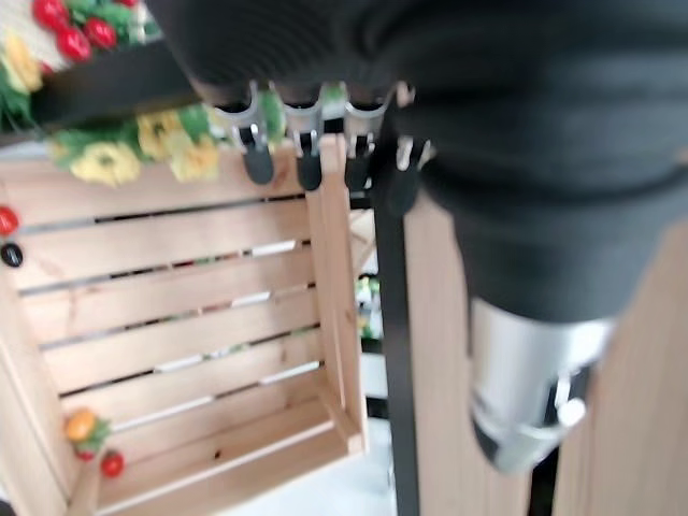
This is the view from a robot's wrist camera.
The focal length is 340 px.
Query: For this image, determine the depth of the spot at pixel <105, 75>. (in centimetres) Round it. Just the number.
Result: 16
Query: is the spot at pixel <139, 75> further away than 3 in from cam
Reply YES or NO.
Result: YES
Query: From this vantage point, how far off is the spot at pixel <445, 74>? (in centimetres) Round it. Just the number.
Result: 5
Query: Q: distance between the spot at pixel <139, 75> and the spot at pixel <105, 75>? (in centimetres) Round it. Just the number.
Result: 2
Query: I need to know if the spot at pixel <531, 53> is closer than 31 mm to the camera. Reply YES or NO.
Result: NO
